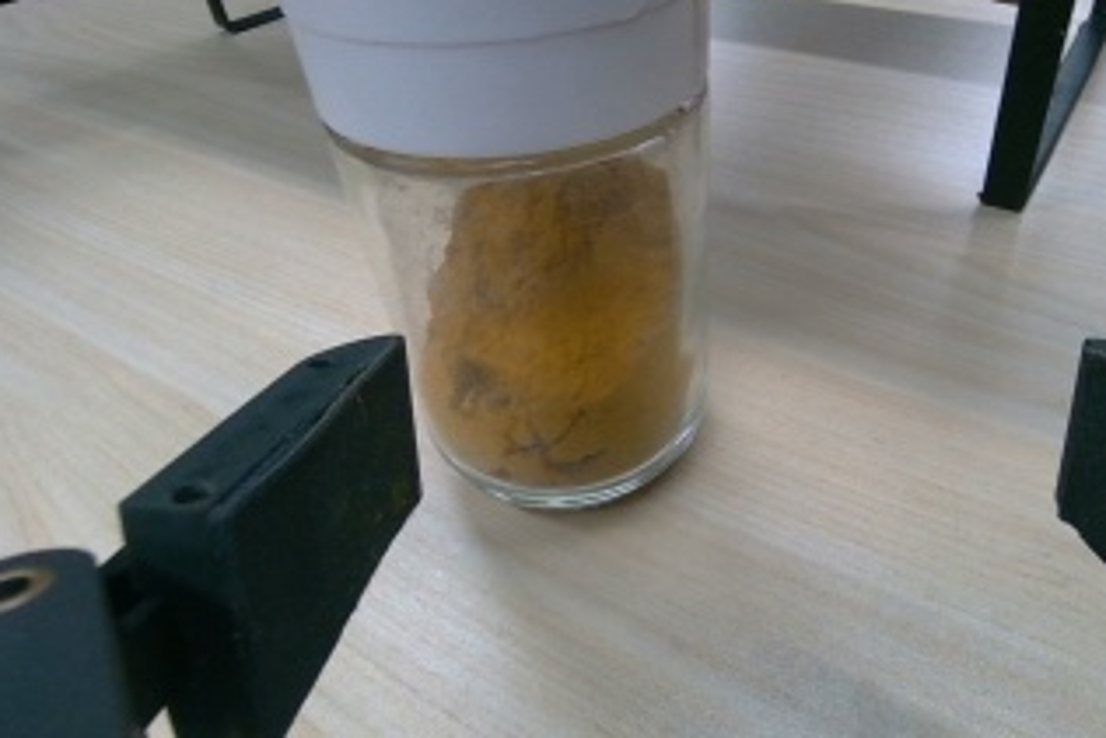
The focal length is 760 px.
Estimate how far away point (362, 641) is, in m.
0.127
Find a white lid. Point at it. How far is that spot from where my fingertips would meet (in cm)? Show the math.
Where the fingertips would meet: at (727, 377), depth ≈ 11.2 cm
White lid: at (502, 33), depth ≈ 8.6 cm
Forward = object depth - fingertip depth = 8.6 - 11.2 = -2.6 cm
Right of the fingertips ≈ -2.8 cm
Down from the fingertips ≈ -4.1 cm
Straight-line distance = √(forward² + right² + down²) = √((-2.6)² + (-2.8)² + (-4.1)²) = 5.6 cm
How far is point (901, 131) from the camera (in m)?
0.259
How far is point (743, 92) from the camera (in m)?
0.288
